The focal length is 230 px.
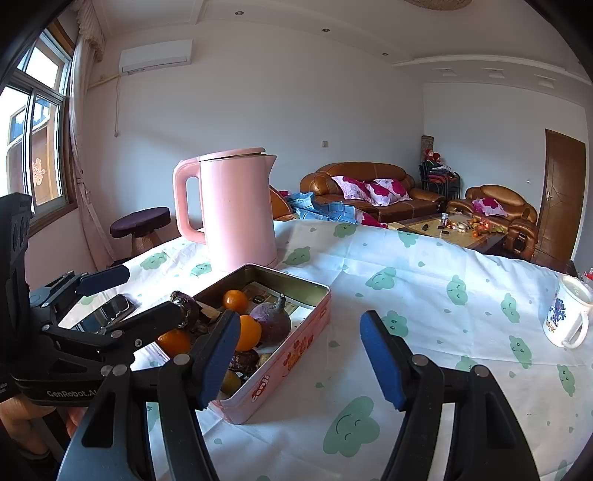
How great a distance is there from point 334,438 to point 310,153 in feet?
9.68

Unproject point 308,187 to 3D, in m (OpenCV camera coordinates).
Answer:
(0.112, -0.805, 2.613)

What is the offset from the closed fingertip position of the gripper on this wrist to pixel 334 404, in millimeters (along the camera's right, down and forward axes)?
(33, 110, 56)

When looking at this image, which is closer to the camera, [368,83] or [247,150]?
[247,150]

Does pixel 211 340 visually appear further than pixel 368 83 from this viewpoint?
No

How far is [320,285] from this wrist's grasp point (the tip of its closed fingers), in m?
0.17

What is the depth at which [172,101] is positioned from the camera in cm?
167.5

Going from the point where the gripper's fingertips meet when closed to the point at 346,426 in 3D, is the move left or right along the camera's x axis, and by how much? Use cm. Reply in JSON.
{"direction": "right", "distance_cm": 4.2}

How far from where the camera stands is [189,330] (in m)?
0.24

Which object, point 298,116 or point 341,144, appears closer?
point 298,116

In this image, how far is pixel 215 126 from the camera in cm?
202.9

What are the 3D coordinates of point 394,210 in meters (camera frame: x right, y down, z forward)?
(1.095, -0.513, 2.420)

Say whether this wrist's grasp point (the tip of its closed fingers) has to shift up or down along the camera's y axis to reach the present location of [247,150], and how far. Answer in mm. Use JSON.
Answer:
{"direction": "up", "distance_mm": 206}

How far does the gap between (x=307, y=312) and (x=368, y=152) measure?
11.278ft

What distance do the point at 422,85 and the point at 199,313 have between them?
5.36m

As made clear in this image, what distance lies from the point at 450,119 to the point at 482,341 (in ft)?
15.42

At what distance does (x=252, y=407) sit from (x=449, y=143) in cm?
480.3

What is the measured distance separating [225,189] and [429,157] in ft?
14.26

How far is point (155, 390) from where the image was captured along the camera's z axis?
0.06m

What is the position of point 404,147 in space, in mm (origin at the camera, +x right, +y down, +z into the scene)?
(1928, -1963, 3495)

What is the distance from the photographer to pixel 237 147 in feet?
7.36

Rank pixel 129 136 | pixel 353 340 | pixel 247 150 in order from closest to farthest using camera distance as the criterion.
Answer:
pixel 353 340 < pixel 247 150 < pixel 129 136

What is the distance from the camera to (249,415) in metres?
0.17

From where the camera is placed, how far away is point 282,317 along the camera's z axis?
0.817ft

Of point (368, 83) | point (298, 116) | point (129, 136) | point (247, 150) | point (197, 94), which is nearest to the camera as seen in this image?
point (247, 150)

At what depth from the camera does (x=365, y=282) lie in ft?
1.27

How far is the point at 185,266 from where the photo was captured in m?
0.45
